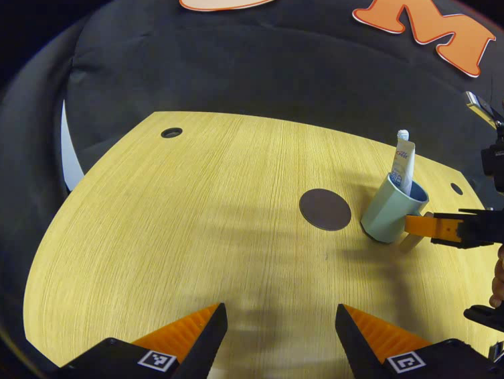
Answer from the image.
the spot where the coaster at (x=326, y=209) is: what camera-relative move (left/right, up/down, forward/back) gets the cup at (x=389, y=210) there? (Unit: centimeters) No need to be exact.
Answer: left by 8 centimeters, up by 0 centimeters, forward by 7 centimeters
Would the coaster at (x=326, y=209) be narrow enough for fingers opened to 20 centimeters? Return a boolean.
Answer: true
